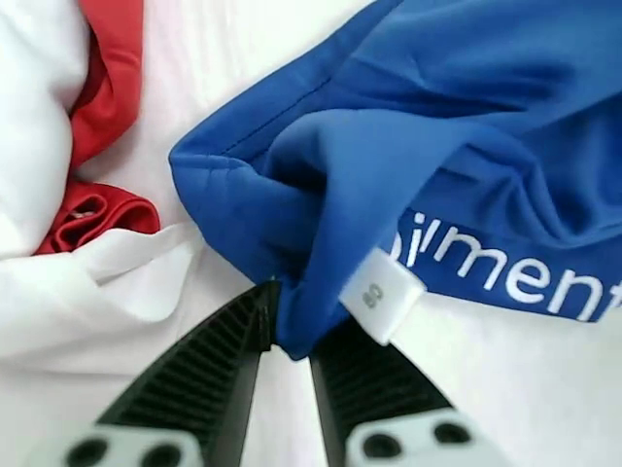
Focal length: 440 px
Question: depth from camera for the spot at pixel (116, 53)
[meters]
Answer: Approximately 0.151m.

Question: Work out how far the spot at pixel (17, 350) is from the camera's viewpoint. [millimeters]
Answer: Approximately 142mm.

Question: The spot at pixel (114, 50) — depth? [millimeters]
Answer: Approximately 150mm.

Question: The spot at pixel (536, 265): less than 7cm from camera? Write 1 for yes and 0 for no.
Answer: 0

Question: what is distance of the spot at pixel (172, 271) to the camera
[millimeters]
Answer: Approximately 158mm.

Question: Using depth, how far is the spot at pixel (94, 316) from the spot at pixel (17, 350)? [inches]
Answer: Approximately 1.1in.

